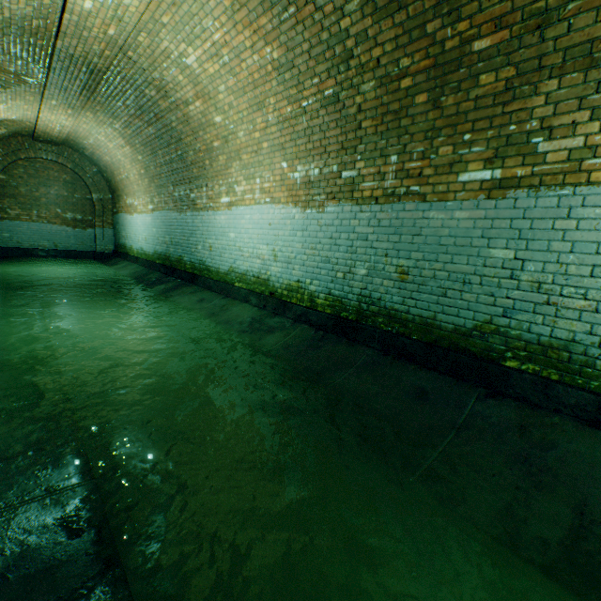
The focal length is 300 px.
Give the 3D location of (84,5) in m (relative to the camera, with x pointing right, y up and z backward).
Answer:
(-3.06, 4.19, -4.26)

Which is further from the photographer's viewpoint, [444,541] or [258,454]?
[258,454]

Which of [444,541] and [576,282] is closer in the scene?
[444,541]

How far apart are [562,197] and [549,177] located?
0.20m

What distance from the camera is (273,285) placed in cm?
550

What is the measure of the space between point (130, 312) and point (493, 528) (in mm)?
6577

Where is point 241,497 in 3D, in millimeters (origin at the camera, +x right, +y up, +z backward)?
(-388, -1302, -1988)

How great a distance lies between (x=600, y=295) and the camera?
7.91 ft

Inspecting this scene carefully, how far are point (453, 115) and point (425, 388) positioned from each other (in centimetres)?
279

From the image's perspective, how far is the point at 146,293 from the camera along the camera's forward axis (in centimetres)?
760

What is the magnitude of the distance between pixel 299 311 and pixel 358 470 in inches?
111

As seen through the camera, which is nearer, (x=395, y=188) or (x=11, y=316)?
(x=395, y=188)

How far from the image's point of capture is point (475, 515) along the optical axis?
1.87 m

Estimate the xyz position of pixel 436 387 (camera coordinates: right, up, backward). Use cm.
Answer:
(138, -88, -306)

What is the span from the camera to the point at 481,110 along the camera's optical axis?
2867 mm

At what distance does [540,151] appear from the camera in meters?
2.61

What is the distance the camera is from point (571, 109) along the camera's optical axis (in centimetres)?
243

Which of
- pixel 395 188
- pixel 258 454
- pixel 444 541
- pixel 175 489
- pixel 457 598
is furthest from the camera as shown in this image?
pixel 395 188

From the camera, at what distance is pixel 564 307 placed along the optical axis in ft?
8.45

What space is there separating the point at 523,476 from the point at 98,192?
16685 millimetres

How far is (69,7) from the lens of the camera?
14.2ft

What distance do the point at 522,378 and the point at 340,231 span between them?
272cm

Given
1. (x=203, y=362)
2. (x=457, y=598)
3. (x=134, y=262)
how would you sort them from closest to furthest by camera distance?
(x=457, y=598) < (x=203, y=362) < (x=134, y=262)
